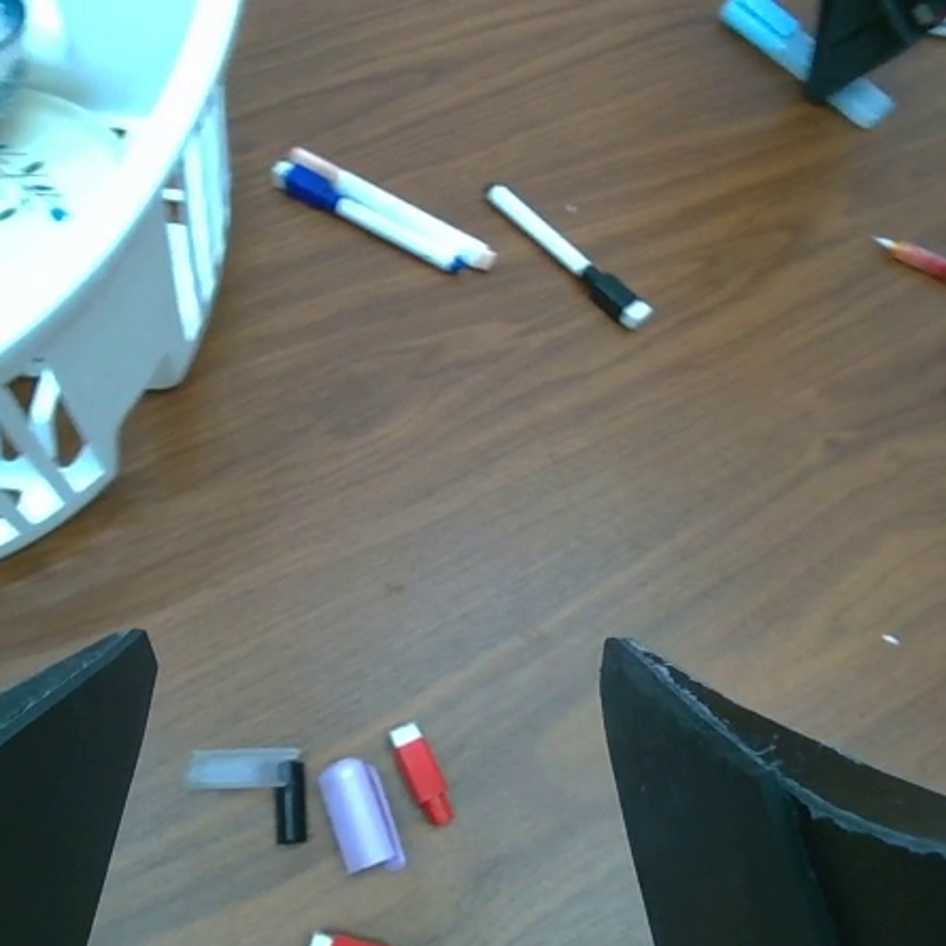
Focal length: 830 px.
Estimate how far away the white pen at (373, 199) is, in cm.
44.6
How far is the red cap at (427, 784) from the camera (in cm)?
32.1
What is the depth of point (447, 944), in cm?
31.3
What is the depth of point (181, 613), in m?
0.35
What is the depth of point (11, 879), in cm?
9.7
